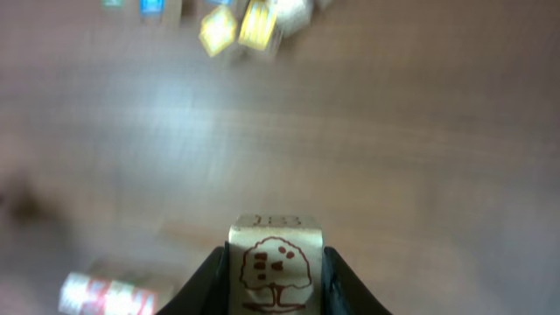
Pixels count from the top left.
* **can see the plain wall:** False.
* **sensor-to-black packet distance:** Not found.
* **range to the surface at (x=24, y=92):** 15 in.
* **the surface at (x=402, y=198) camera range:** 10 in.
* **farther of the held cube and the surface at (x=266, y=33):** The surface at (x=266, y=33).
